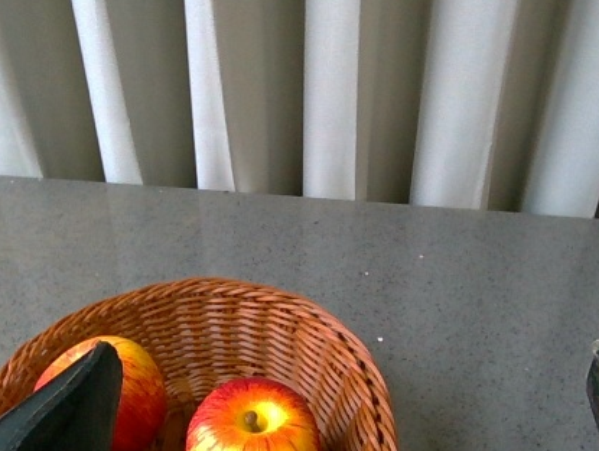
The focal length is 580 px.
Compute the depth of pixel (84, 175) in camera coordinates. A rough figure will do. Don't use digits.
Answer:
Seven hundred sixty millimetres.
What is the distance between the camera and the apples near (251, 448)? A rough figure will do. Don't use digits.
Answer:
Two hundred seventy-four millimetres.
Does pixel (172, 197) fall at a range of less than 2000 millimetres from the camera?
Answer:
Yes.
Am I right that pixel (461, 256) is closer to the camera than pixel (7, 434), or not?
Answer:
No.
pixel (7, 152) further than 2000 millimetres from cam
Answer:
No.
What distance separates pixel (117, 217) from the camera? A rough figure will do. Don't use digits.
Answer:
Six hundred forty-six millimetres.
Quick one: depth of pixel (322, 315)? A rough figure will do. Don't use digits.
Answer:
Three hundred seventy-nine millimetres.
how far pixel (322, 315) from the apples near (251, 448)
A rough figure will do. Don't use digits.
Answer:
One hundred twenty-one millimetres.
